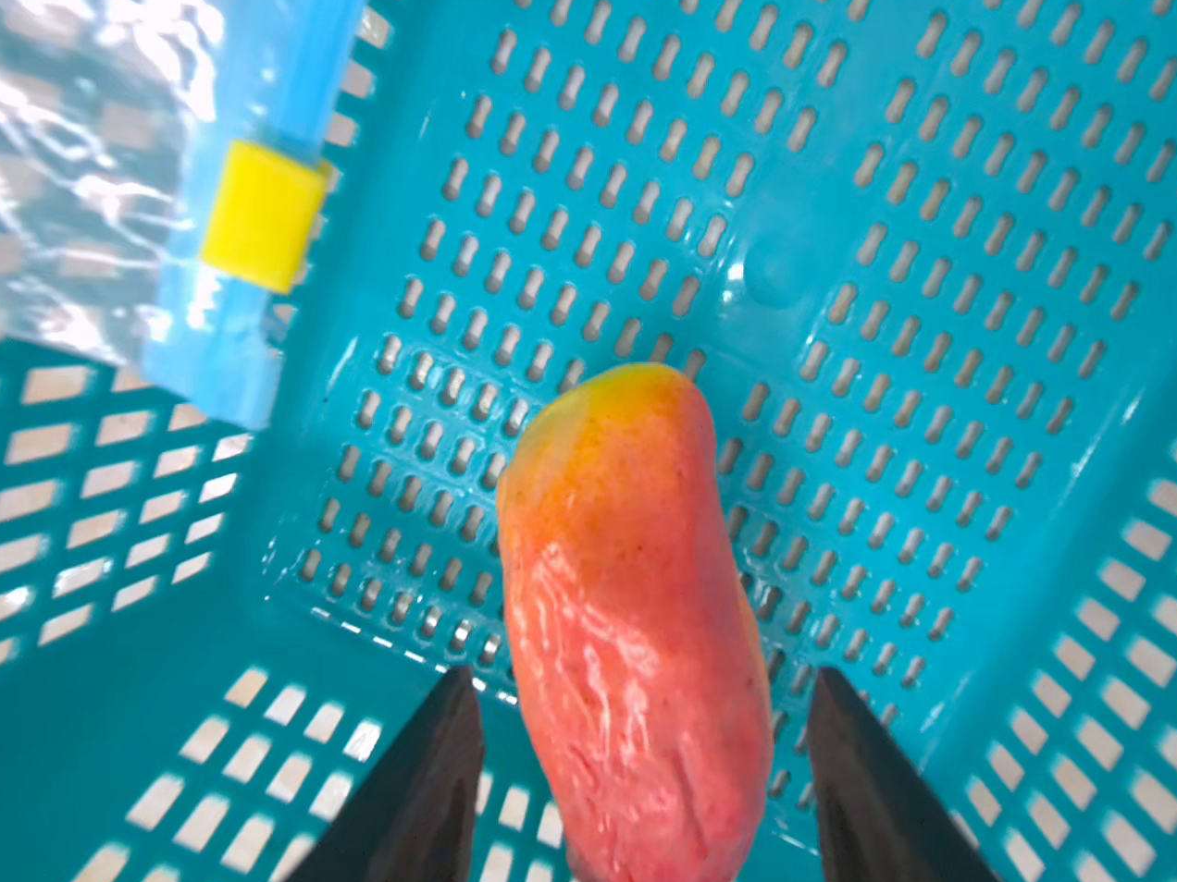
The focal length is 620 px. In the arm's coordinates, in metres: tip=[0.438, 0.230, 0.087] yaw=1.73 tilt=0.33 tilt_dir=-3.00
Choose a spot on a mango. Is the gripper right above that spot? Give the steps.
Mango: at (632, 630)
Spot straight below the gripper: (656, 631)
Gap right in the picture ≈ -0.005 m
Gap up in the picture ≈ 0.001 m
Picture right, in the arm's axes = (cos(yaw), sin(yaw)) = (cos(1.73), sin(1.73)) = (-0.159, 0.987)
Picture up, in the arm's axes = (-sin(yaw), cos(yaw)) = (-0.987, -0.159)
Move = gap right * picture right + gap up * picture up = -0.005 * (-0.159, 0.987) + 0.001 * (-0.987, -0.159) = (0.000, -0.005) m
New position = tip + move = (0.438, 0.230) + (0.000, -0.005) = (0.438, 0.225) m
Distance to move = sqrt(0.000^2 + (-0.005)^2) = 0.005 m
Lined up (within 0.02 m)? 0.005 < 0.02, so yes
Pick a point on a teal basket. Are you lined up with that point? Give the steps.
Teal basket: at (1046, 153)
Spot straight below the gripper: (656, 631)
Gap right in the picture ≈ 0.091 m
Gap up in the picture ≈ 0.090 m
Picture right, in the arm's axes = (cos(yaw), sin(yaw)) = (cos(1.73), sin(1.73)) = (-0.159, 0.987)
Picture up, in the arm's axes = (-sin(yaw), cos(yaw)) = (-0.987, -0.159)
Move = gap right * picture right + gap up * picture up = 0.091 * (-0.159, 0.987) + 0.090 * (-0.987, -0.159) = (-0.103, 0.076) m
New position = tip + move = (0.438, 0.230) + (-0.103, 0.076) = (0.335, 0.306) m
Distance to move = sqrt((-0.103)^2 + 0.076^2) = 0.128 m
Lined up (within 0.02 m)? 0.128 >= 0.02, so no
